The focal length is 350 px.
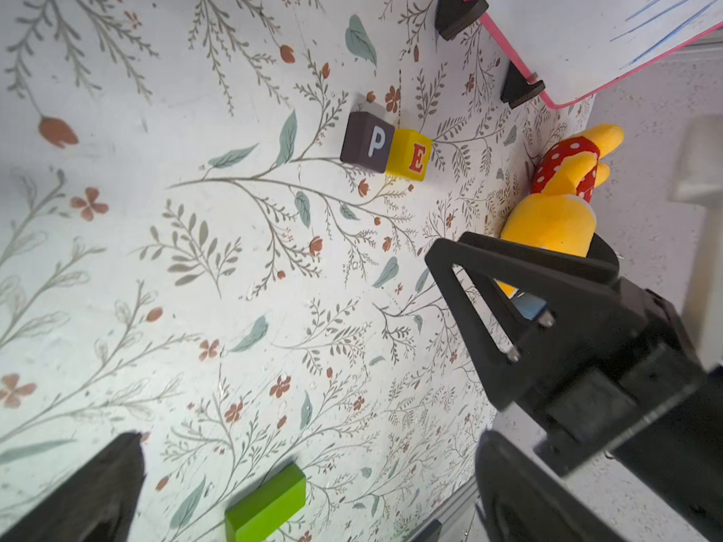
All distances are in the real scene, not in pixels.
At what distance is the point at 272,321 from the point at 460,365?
12.70 inches

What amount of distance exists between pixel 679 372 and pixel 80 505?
17.7 centimetres

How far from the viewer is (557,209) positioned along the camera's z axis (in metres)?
0.398

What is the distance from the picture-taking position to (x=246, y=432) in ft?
0.741

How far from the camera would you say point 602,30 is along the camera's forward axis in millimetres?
301

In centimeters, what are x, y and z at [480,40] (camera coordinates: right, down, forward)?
(9.7, -18.0, 29.4)

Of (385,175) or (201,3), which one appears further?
(385,175)

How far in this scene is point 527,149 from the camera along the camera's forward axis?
43.4cm

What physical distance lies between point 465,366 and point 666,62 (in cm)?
53.7

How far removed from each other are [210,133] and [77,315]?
0.309 ft

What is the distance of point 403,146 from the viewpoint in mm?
234

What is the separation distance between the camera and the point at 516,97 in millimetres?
340

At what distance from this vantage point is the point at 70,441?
0.479 feet

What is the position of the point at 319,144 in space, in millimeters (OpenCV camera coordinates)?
(-26, -71, 202)

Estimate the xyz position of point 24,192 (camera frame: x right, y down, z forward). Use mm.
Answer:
(-121, -26, 110)

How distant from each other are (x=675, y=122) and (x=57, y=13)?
2.478ft

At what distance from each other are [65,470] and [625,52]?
50.2 centimetres

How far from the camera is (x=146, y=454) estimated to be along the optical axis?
176 mm

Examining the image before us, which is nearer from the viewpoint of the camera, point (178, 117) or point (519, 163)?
point (178, 117)

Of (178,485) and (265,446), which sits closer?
(178,485)

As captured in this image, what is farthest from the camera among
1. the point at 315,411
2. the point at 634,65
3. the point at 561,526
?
the point at 634,65

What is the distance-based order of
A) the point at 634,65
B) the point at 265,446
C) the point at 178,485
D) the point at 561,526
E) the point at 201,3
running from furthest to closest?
1. the point at 634,65
2. the point at 265,446
3. the point at 178,485
4. the point at 201,3
5. the point at 561,526

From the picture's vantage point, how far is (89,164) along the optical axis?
0.399 feet
